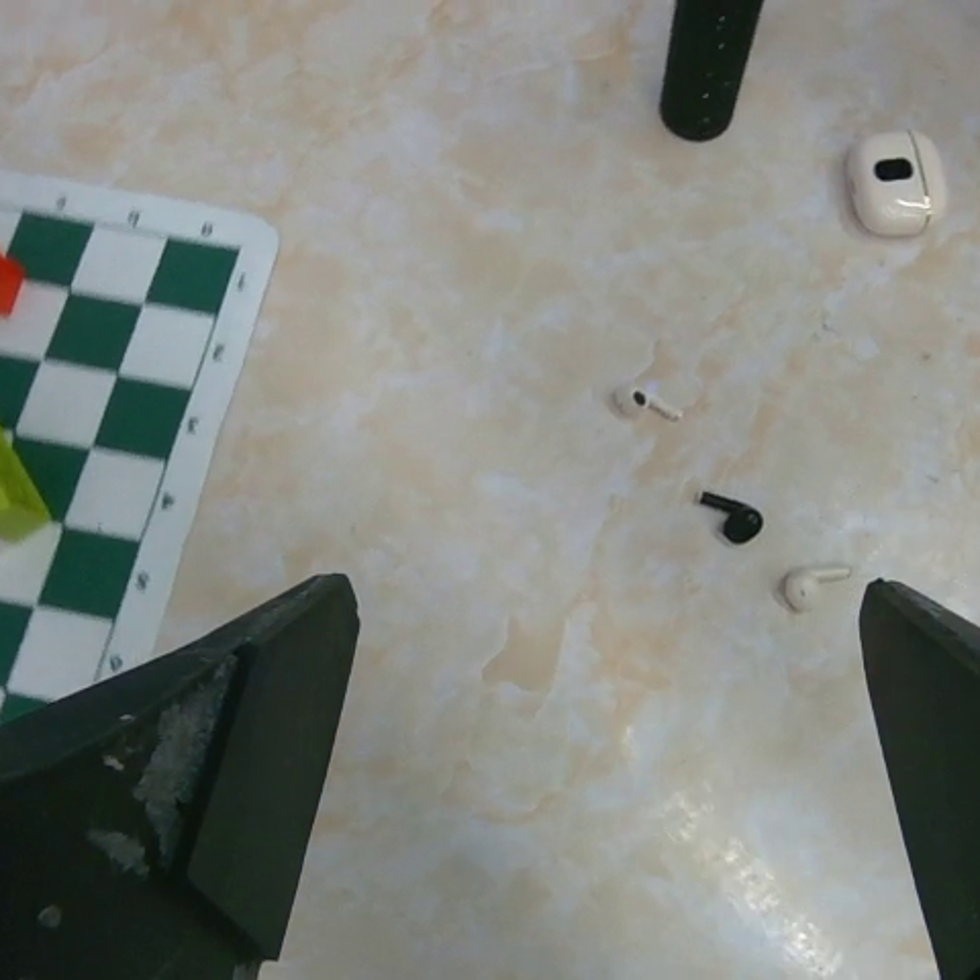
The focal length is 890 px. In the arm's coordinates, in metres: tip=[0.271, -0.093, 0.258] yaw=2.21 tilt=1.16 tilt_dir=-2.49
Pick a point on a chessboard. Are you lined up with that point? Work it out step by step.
Chessboard: at (101, 372)
Where the gripper would land if lowered straight down: (609, 695)
Offset right in the image ≈ -0.239 m
Offset up in the image ≈ 0.146 m
Image right, in the arm's axes = (cos(yaw), sin(yaw)) = (cos(2.21), sin(2.21)) = (-0.597, 0.803)
Image up, in the arm's axes = (-sin(yaw), cos(yaw)) = (-0.803, -0.597)
Move = offset right × image right + offset up × image up = -0.239 × (-0.597, 0.803) + 0.146 × (-0.803, -0.597) = (0.025, -0.279) m
Goal = tip + move = (0.271, -0.093) + (0.025, -0.279) = (0.296, -0.372) m
Length of the move = √(0.025² + (-0.279)²) = 0.280 m
Lined up (within 0.02 m)? 0.280 ≥ 0.02, so no
